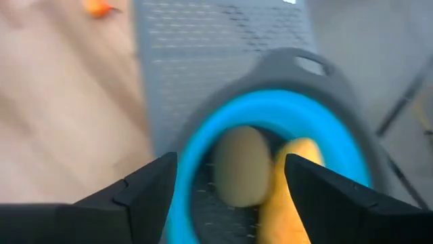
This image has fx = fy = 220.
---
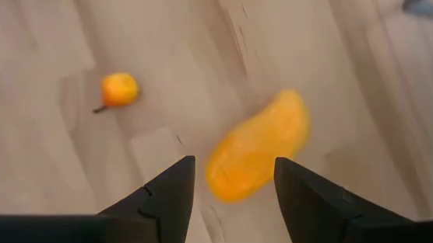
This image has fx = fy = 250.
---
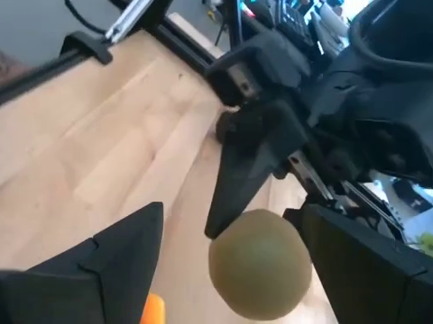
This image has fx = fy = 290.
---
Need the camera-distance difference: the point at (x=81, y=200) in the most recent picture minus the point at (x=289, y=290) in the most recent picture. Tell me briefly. Close to 14.6 centimeters.
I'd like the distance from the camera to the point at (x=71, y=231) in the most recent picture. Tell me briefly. That's 25.0 centimeters.
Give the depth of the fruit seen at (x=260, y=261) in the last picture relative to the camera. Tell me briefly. 12.7 centimeters from the camera.
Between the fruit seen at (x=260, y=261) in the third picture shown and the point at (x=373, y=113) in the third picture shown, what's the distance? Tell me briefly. Just about 11.0 centimeters.
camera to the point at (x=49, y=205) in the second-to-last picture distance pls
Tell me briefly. Looks like 24.2 centimeters.
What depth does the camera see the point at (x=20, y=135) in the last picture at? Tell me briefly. Approximately 27.3 centimeters.
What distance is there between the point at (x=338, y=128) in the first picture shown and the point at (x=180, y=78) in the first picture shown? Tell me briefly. ~27.3 centimeters
